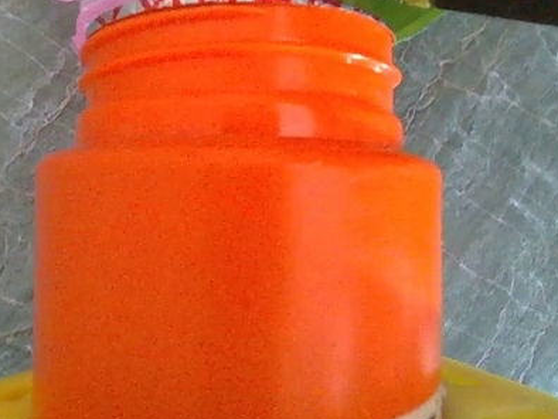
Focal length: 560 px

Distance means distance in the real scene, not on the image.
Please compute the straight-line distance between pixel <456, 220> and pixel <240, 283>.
5.4 inches

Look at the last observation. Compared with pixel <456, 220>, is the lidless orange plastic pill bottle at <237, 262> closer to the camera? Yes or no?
Yes

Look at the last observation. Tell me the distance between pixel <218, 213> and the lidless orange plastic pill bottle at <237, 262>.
0.2 inches

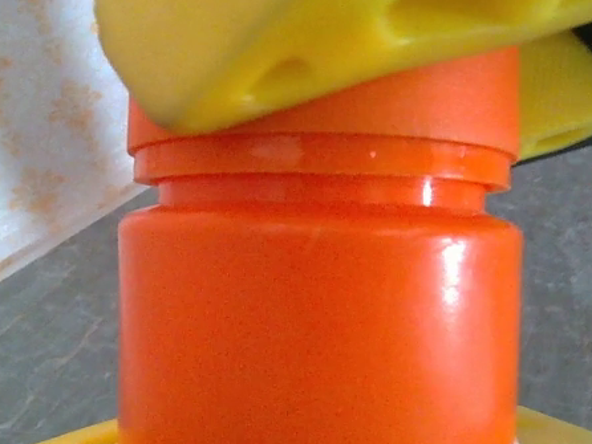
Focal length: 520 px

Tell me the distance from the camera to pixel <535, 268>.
17.1 inches

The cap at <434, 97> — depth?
2.1 inches

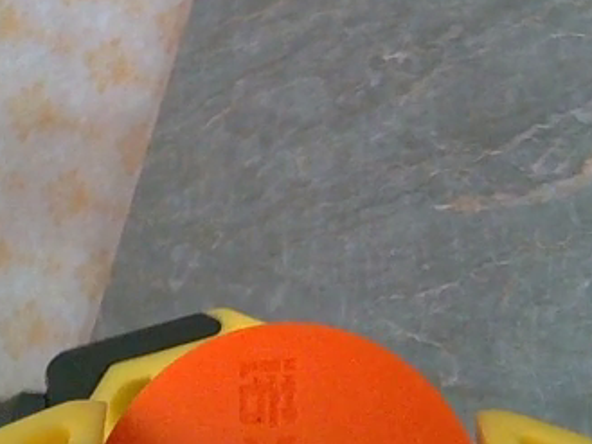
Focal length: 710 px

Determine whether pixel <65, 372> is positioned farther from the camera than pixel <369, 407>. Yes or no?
Yes

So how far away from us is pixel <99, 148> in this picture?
29.2 inches

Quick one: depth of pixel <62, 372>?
6.1 inches

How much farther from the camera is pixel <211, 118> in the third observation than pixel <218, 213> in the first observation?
22.7 inches

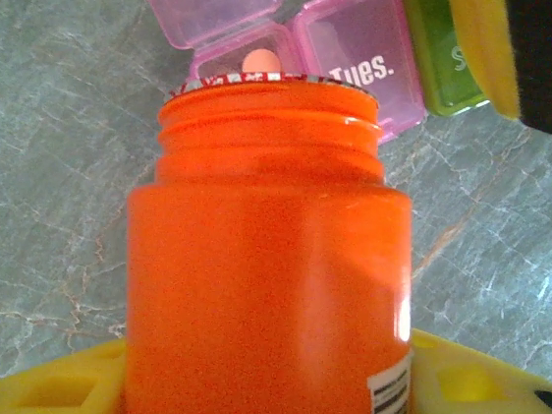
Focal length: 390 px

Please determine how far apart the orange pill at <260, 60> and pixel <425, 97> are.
1.8 inches

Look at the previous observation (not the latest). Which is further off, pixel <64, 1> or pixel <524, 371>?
Pixel <64, 1>

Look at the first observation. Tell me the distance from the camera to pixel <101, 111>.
2.4 inches

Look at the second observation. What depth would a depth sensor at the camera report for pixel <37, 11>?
18.6 inches

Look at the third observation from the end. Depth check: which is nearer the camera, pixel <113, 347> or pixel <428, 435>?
Pixel <428, 435>

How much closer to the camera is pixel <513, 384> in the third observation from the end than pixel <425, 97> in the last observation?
1.7 inches

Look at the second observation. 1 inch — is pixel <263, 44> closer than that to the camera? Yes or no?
No

